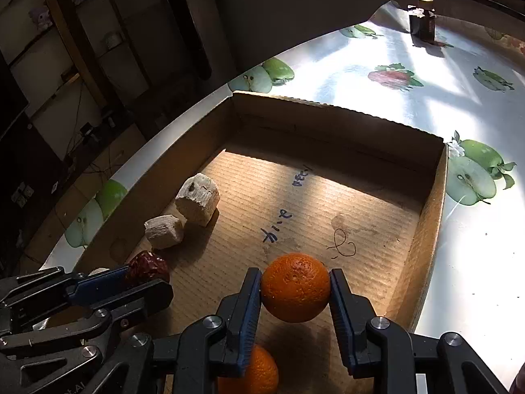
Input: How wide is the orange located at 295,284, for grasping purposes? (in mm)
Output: ~31 millimeters
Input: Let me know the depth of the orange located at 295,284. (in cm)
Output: ~10.3 centimeters
